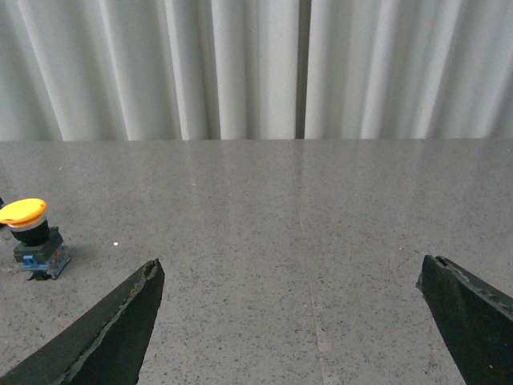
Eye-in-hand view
Operator: The round yellow cap: how far in front of the fingers, along the direction the hand points? Round it. Use a full sentence.
Robot: The remaining forward travel before the fingers are even with the round yellow cap is 17 centimetres.
Operator: Please say if the round yellow cap is on the left or right of the tool. Use a full sentence.
Robot: The lateral correction needed for the round yellow cap is to the left.
